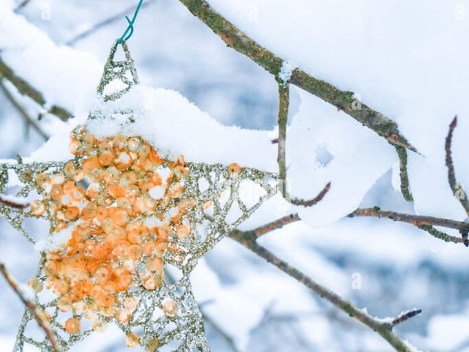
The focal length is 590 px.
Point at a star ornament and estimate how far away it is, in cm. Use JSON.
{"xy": [120, 238], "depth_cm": 27.0}
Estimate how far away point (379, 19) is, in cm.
24.9
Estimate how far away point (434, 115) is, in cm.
24.5
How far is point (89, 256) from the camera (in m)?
0.271
